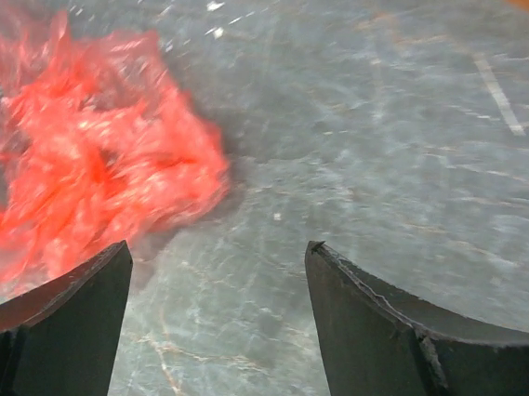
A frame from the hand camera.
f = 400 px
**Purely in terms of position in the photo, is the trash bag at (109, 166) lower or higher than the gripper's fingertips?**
higher

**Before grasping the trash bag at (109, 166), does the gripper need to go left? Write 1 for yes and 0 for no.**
1

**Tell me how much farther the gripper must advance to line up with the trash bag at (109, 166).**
11.5 cm

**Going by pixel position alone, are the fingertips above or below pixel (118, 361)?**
above

